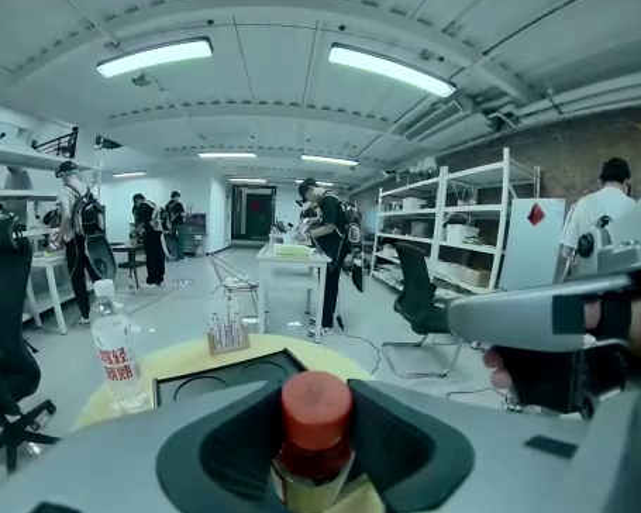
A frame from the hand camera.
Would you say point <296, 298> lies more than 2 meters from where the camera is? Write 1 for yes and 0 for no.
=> 1
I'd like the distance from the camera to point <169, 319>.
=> about 1.9 meters
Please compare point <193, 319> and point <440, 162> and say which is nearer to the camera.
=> point <193, 319>
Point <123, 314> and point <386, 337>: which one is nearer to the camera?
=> point <123, 314>
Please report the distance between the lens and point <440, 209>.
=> about 2.6 meters
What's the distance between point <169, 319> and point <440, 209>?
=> about 3.5 meters
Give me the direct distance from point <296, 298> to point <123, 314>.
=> about 2.7 meters
